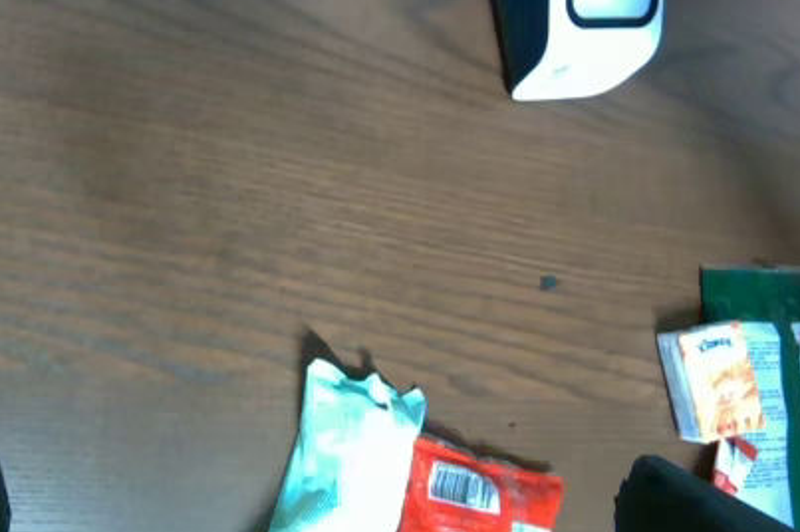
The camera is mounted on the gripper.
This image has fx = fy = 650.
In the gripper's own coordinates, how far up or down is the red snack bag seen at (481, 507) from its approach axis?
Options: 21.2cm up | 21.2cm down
21.2cm down
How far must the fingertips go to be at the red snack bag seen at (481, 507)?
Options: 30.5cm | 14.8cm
30.5cm
